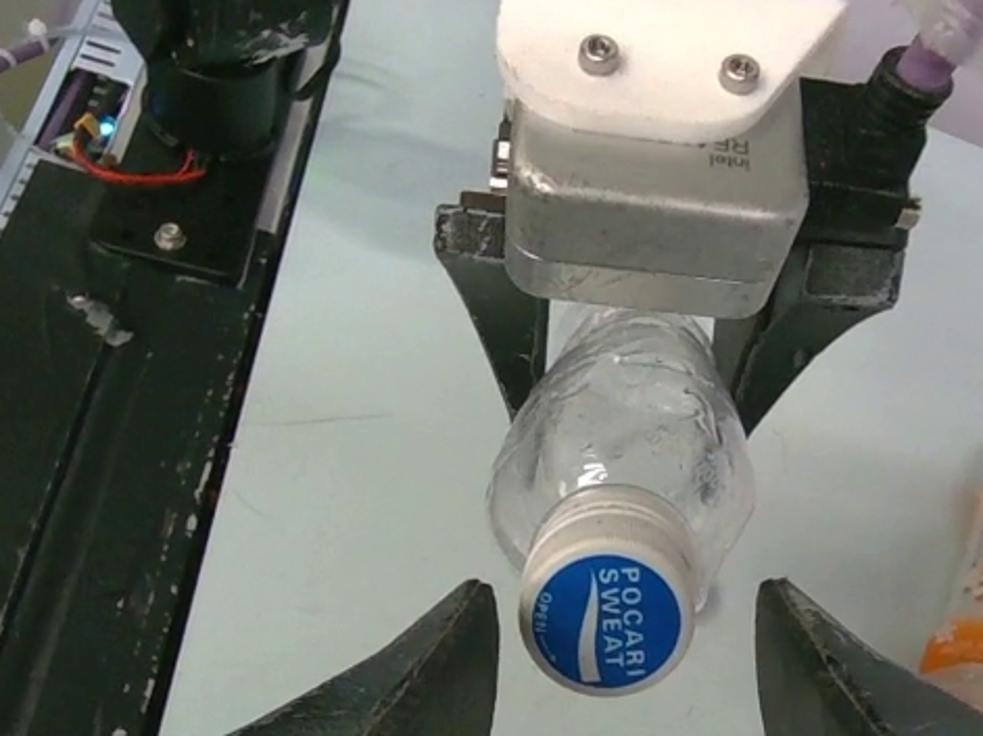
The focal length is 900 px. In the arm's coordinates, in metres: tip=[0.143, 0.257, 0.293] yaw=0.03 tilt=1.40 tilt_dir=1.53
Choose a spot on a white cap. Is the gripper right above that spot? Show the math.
White cap: at (610, 574)
Spot straight below the gripper: (623, 598)
Gap right in the image ≈ -0.004 m
Gap up in the image ≈ 0.002 m
Image right, in the arm's axes = (cos(yaw), sin(yaw)) = (cos(0.03), sin(0.03)) = (1.000, 0.030)
Image up, in the arm's axes = (-sin(yaw), cos(yaw)) = (-0.030, 1.000)
Move = gap right · image right + gap up · image up = -0.004 · (1.000, 0.030) + 0.002 · (-0.030, 1.000) = (-0.004, 0.002) m
Goal = tip + move = (0.143, 0.257) + (-0.004, 0.002) = (0.139, 0.259) m
Length of the move = √((-0.004)² + 0.002²) = 0.004 m
Lined up (within 0.02 m)? 0.004 < 0.02, so yes
